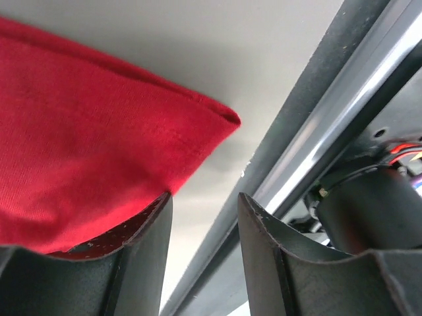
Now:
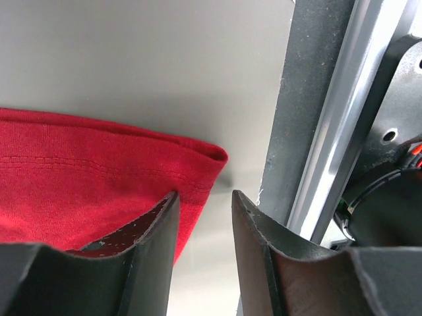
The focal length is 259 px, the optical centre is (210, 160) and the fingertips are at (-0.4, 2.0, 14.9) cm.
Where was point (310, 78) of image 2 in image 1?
[327, 59]
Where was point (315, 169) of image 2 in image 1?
[300, 150]
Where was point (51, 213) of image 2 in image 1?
[17, 159]
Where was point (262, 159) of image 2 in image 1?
[261, 133]
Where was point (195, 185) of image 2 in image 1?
[196, 150]
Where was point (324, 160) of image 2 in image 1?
[312, 144]
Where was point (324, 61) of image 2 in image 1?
[346, 45]
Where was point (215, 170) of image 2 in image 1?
[222, 135]
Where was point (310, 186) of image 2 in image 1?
[289, 165]
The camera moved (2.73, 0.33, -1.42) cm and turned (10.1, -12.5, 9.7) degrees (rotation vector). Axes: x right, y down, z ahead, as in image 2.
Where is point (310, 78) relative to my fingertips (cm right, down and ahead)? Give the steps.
Same point in image 1: (327, 59)
Lens distortion: small
With the camera's turn undone = (327, 59) rotated by (-10.1, 12.5, -9.7) degrees = (376, 76)
Shift in x = 376 - 310 = 66 px
Pixels from centre = 376 - 210 = 166 px
Depth = (focal length * move right - pixels from centre * move ahead) / shift = (259 * 2.73 - 166 * (-1.42)) / 66 = (707.07 - (-235.72)) / 66 = 942.79 / 66 = 14.3 cm
Right of the camera = (x - centre x) * depth / focal length = (310 - 210) * 14.3 / 259 = 5.5 cm
Down from the camera = (y - centre y) * depth / focal length = (78 - 160) * 14.3 / 259 = -4.5 cm
From the fingertips = (right, down, depth) - fingertips = (5.5, -4.5, 14.3) - (-0.4, 2.0, 14.9) = (5.9, -6.5, -0.6) cm
If I closed now, would that point be between the fingertips? no
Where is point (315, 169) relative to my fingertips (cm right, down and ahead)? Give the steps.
Same point in image 1: (300, 150)
Lens distortion: small
With the camera's turn undone = (300, 150) rotated by (-10.1, 12.5, -9.7) degrees = (371, 175)
Shift in x = 371 - 315 = 56 px
Pixels from centre = 371 - 210 = 161 px
Depth = (focal length * move right - pixels from centre * move ahead) / shift = (259 * 2.73 - 161 * (-1.42)) / 56 = (707.07 - (-228.62)) / 56 = 935.69 / 56 = 16.7 cm
Right of the camera = (x - centre x) * depth / focal length = (315 - 210) * 16.7 / 259 = 6.8 cm
Down from the camera = (y - centre y) * depth / focal length = (169 - 160) * 16.7 / 259 = 0.6 cm
From the fingertips = (right, down, depth) - fingertips = (6.8, 0.6, 16.7) - (-0.4, 2.0, 14.9) = (7.2, -1.4, 1.8) cm
If I closed now, would that point be between the fingertips? no
